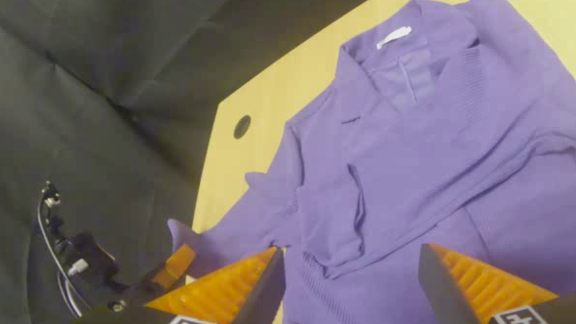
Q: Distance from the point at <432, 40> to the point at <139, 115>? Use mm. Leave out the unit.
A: 887
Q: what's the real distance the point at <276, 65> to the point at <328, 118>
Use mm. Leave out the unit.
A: 294
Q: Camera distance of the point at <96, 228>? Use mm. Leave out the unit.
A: 937
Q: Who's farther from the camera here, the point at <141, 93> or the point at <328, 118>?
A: point at <141, 93>
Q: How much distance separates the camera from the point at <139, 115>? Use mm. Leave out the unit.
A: 918
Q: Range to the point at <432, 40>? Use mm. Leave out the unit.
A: 307
